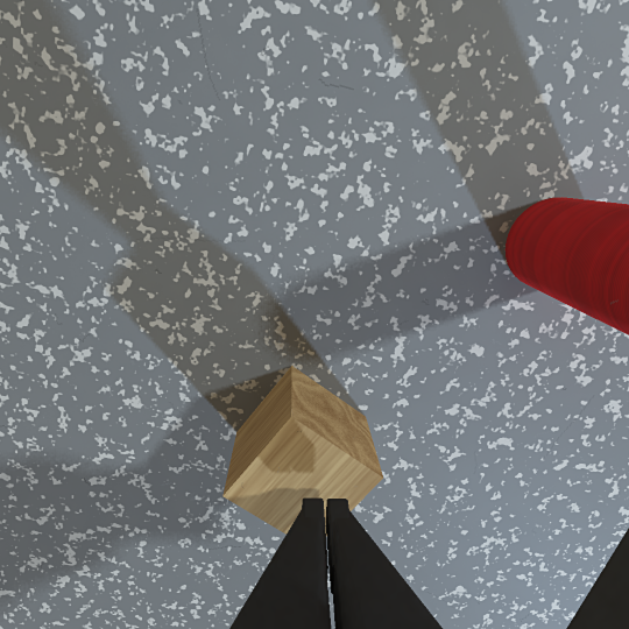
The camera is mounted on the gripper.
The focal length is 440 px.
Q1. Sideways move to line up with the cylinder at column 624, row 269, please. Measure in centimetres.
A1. About 6.5 cm to the right.

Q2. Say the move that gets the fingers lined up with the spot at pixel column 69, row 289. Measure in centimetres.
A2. Needs 9.1 cm to the left and 5.8 cm up to point at the spot at pixel column 69, row 289.

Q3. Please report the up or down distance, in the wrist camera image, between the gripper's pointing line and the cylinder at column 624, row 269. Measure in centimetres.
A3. 7.8 cm up.

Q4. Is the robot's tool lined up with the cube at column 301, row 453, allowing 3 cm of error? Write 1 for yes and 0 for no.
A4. 1

